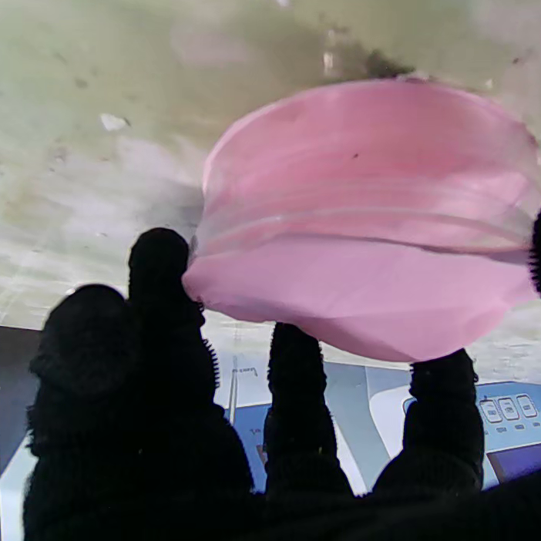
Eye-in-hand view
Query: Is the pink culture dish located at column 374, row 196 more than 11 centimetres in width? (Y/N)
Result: N
